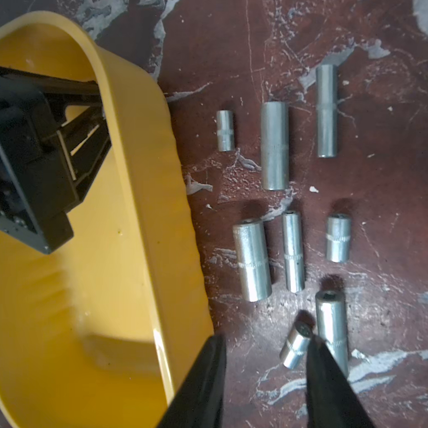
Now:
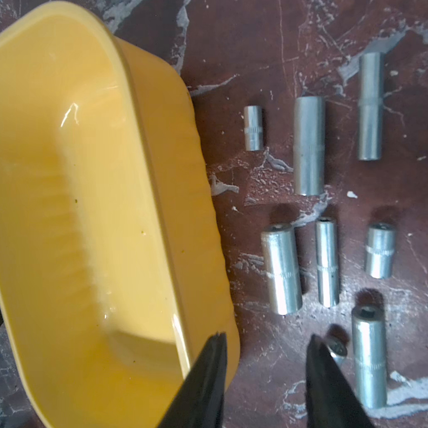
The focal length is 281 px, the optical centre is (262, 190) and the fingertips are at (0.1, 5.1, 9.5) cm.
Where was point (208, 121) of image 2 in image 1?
[183, 125]
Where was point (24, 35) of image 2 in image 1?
[4, 41]
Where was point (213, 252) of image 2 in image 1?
[189, 248]
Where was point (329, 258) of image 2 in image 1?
[294, 246]
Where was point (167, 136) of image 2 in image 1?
[145, 137]
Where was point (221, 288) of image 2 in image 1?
[197, 283]
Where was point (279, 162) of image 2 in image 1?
[249, 162]
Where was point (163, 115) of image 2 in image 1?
[141, 118]
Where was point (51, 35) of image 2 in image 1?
[30, 42]
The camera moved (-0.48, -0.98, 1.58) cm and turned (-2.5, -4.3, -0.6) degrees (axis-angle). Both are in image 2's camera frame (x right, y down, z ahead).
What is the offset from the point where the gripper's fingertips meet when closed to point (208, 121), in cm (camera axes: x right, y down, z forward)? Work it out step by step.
In image 1: (183, 125)
Lens distortion: small
Without the rotation = (183, 125) rotated by (2.5, 4.3, 0.6) degrees = (205, 113)
Disparity in y = 113 − 121 = -8 px, too small to triangulate
Depth ≈ 18.6 cm
Right of the camera ≈ -3.6 cm
Down from the camera ≈ -4.2 cm
From the fingertips = (right, down, depth) − fingertips = (-3.6, -4.2, 18.6) − (0.1, 5.1, 9.5) = (-3.7, -9.3, 9.1) cm
Between the fingers? no
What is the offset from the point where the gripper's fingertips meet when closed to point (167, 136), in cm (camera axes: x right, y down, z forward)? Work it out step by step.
In image 1: (145, 137)
Lens distortion: small
Without the rotation = (145, 137) rotated by (2.5, 4.3, 0.6) degrees = (169, 125)
Disparity in y = 125 − 136 = -11 px
Pixels from centre = 125 − 190 = -65 px
Depth = (focal length × move down − pixels from centre × move ahead) ÷ disparity = (281 × (-0.98) − (-65) × 1.58) ÷ (-11) = (-275.38 − (-102.7)) ÷ (-11) = -172.68 ÷ (-11) = 15.7 cm
Right of the camera ≈ -5.3 cm
Down from the camera ≈ -2.7 cm
From the fingertips = (right, down, depth) − fingertips = (-5.3, -2.7, 15.7) − (0.1, 5.1, 9.5) = (-5.4, -7.8, 6.2) cm
Between the fingers? no
